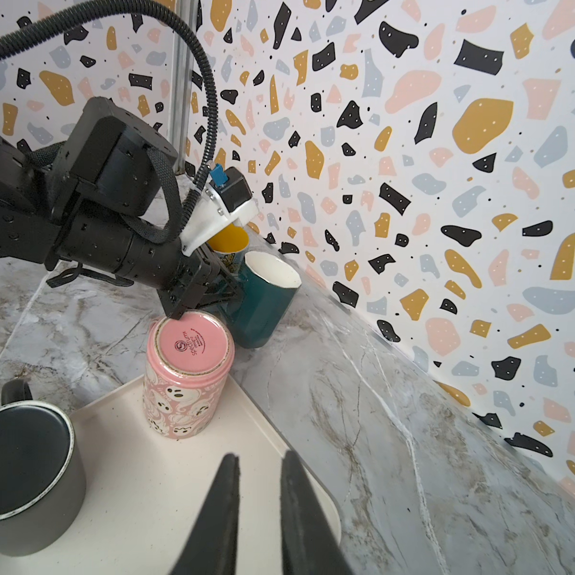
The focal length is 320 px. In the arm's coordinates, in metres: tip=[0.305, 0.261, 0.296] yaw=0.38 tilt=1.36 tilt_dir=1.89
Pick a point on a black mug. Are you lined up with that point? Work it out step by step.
Black mug: at (14, 476)
Spot straight below the gripper: below the picture
Offset right in the picture ≈ -0.134 m
Offset up in the picture ≈ 0.059 m
Picture right, in the arm's axes = (cos(yaw), sin(yaw)) = (cos(0.38), sin(0.38)) = (0.929, 0.371)
Picture up, in the arm's axes = (-sin(yaw), cos(yaw)) = (-0.371, 0.929)
Move = offset right × picture right + offset up × picture up = -0.134 × (0.929, 0.371) + 0.059 × (-0.371, 0.929) = (-0.146, 0.005) m
Goal = tip + move = (0.305, 0.261) + (-0.146, 0.005) = (0.159, 0.266) m
Distance to move = √((-0.146)² + 0.005²) = 0.146 m
Lined up (within 0.02 m)? 0.146 ≥ 0.02, so no
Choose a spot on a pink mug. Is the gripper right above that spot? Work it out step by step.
Pink mug: at (189, 344)
Spot straight below the gripper: below the picture
Offset right in the picture ≈ -0.029 m
Offset up in the picture ≈ 0.172 m
Picture right, in the arm's axes = (cos(yaw), sin(yaw)) = (cos(0.38), sin(0.38)) = (0.929, 0.371)
Picture up, in the arm's axes = (-sin(yaw), cos(yaw)) = (-0.371, 0.929)
Move = offset right × picture right + offset up × picture up = -0.029 × (0.929, 0.371) + 0.172 × (-0.371, 0.929) = (-0.091, 0.149) m
Goal = tip + move = (0.305, 0.261) + (-0.091, 0.149) = (0.214, 0.410) m
Distance to move = √((-0.091)² + 0.149²) = 0.175 m
Lined up (within 0.02 m)? 0.175 ≥ 0.02, so no
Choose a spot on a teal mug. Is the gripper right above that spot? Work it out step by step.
Teal mug: at (263, 298)
Spot straight below the gripper: below the picture
Offset right in the picture ≈ 0.049 m
Offset up in the picture ≈ 0.264 m
Picture right, in the arm's axes = (cos(yaw), sin(yaw)) = (cos(0.38), sin(0.38)) = (0.929, 0.371)
Picture up, in the arm's axes = (-sin(yaw), cos(yaw)) = (-0.371, 0.929)
Move = offset right × picture right + offset up × picture up = 0.049 × (0.929, 0.371) + 0.264 × (-0.371, 0.929) = (-0.052, 0.263) m
Goal = tip + move = (0.305, 0.261) + (-0.052, 0.263) = (0.253, 0.524) m
Distance to move = √((-0.052)² + 0.263²) = 0.268 m
Lined up (within 0.02 m)? 0.268 ≥ 0.02, so no
